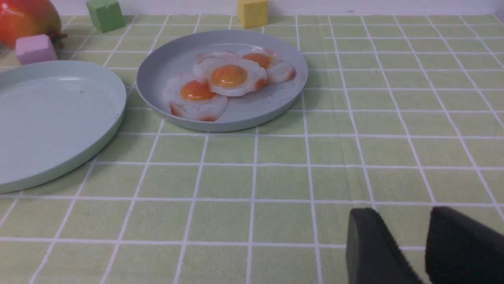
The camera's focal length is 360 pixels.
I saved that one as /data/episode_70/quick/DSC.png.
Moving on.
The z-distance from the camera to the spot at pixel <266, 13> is 20 inches.
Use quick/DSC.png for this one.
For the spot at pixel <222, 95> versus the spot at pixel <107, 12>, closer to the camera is the spot at pixel <222, 95>.
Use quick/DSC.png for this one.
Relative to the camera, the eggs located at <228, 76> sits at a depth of 15 inches.
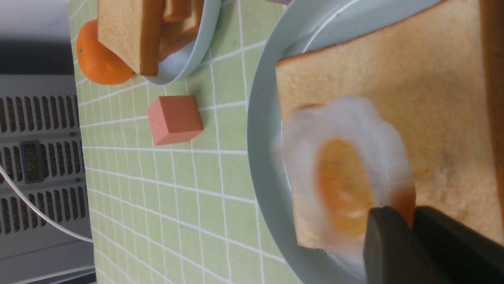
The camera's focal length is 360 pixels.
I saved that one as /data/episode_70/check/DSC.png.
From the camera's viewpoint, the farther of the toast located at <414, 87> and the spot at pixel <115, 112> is the spot at pixel <115, 112>.
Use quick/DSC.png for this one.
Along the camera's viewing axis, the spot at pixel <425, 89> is 16 inches out.
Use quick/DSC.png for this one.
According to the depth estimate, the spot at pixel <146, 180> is 12 inches from the camera.
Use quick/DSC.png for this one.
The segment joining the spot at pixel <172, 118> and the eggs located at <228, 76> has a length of 3 inches.
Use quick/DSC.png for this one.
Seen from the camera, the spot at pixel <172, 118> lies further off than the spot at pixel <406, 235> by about 3 inches.
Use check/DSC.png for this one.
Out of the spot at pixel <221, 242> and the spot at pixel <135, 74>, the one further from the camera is the spot at pixel <135, 74>.
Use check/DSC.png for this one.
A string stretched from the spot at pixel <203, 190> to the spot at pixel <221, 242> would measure 2 inches.
